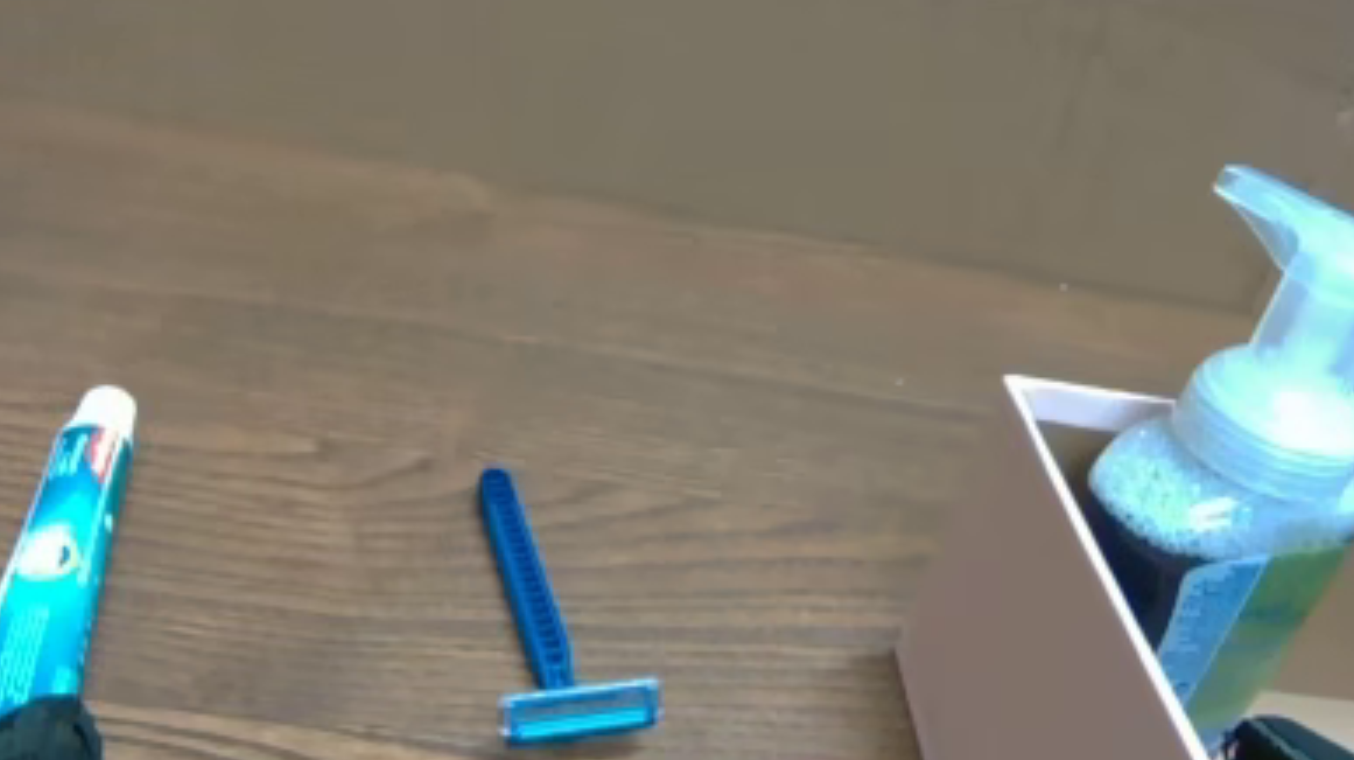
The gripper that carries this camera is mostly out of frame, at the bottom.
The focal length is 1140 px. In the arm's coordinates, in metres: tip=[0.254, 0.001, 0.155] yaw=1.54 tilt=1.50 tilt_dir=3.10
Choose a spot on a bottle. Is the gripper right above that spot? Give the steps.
Bottle: at (1229, 513)
Spot straight below the gripper: below the image
Gap right in the image ≈ 0.149 m
Gap up in the image ≈ 0.151 m
Image right, in the arm's axes = (cos(yaw), sin(yaw)) = (cos(1.54), sin(1.54)) = (0.031, 1.000)
Image up, in the arm's axes = (-sin(yaw), cos(yaw)) = (-1.000, 0.031)
Move = gap right × image right + gap up × image up = 0.149 × (0.031, 1.000) + 0.151 × (-1.000, 0.031) = (-0.146, 0.154) m
New position = tip + move = (0.254, 0.001) + (-0.146, 0.154) = (0.108, 0.155) m
Length of the move = √((-0.146)² + 0.154²) = 0.212 m
Lined up (within 0.02 m)? 0.212 ≥ 0.02, so no
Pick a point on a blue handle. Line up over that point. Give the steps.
Blue handle: at (519, 565)
Spot straight below the gripper: below the image
Gap right in the image ≈ -0.014 m
Gap up in the image ≈ 0.207 m
Image right, in the arm's axes = (cos(yaw), sin(yaw)) = (cos(1.54), sin(1.54)) = (0.031, 1.000)
Image up, in the arm's axes = (-sin(yaw), cos(yaw)) = (-1.000, 0.031)
Move = gap right × image right + gap up × image up = -0.014 × (0.031, 1.000) + 0.207 × (-1.000, 0.031) = (-0.207, -0.008) m
New position = tip + move = (0.254, 0.001) + (-0.207, -0.008) = (0.047, -0.007) m
Length of the move = √((-0.207)² + (-0.008)²) = 0.207 m
Lined up to begin with (within 0.02 m)? 0.207 ≥ 0.02, so no
